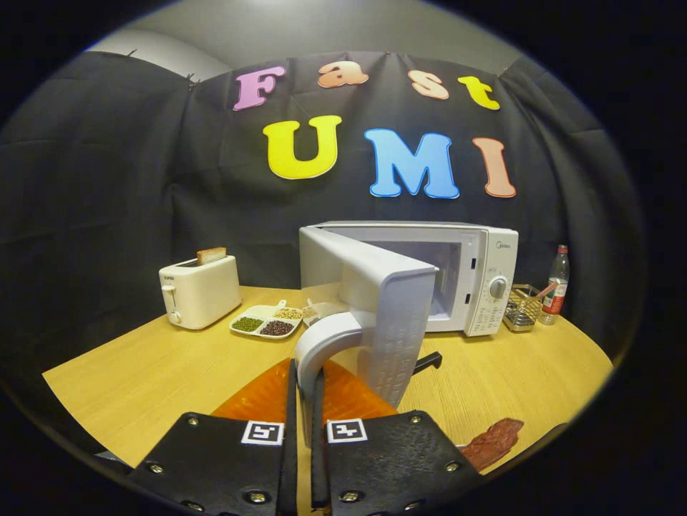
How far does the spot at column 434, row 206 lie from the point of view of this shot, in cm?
76.8 cm or so.

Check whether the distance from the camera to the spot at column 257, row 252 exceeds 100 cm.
no

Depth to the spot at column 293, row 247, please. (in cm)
Estimated at 83.0 cm.

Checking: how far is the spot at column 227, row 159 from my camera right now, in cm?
About 79.1 cm.

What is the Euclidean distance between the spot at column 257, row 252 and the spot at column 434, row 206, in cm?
It comes to 67.1 cm.

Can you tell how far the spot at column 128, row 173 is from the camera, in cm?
The camera is 54.6 cm from the spot at column 128, row 173.

